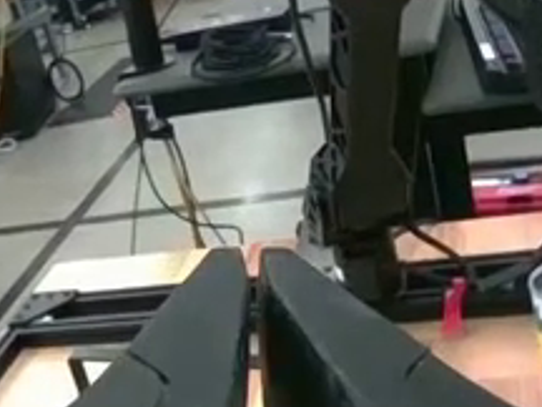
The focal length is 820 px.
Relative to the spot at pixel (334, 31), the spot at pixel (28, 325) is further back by 29.2 centimeters.
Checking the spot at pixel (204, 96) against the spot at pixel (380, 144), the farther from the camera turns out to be the spot at pixel (204, 96).
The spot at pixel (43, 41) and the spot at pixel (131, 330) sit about 464.7 centimeters from each other.
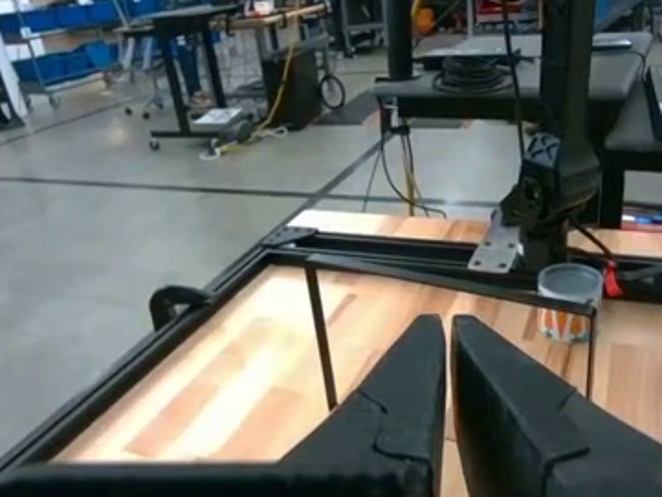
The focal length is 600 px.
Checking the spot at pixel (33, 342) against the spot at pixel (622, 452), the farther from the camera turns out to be the spot at pixel (33, 342).
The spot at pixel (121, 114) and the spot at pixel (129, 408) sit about 551.7 centimeters from each other.
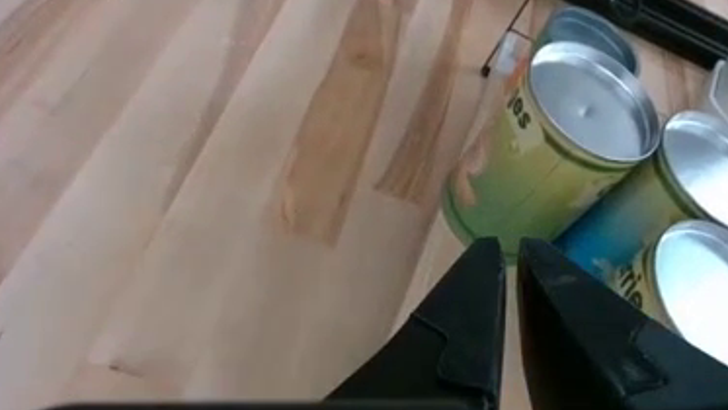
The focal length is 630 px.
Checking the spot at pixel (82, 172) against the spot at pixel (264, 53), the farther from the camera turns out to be the spot at pixel (264, 53).
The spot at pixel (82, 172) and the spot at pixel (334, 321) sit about 14.5 centimeters from each other.
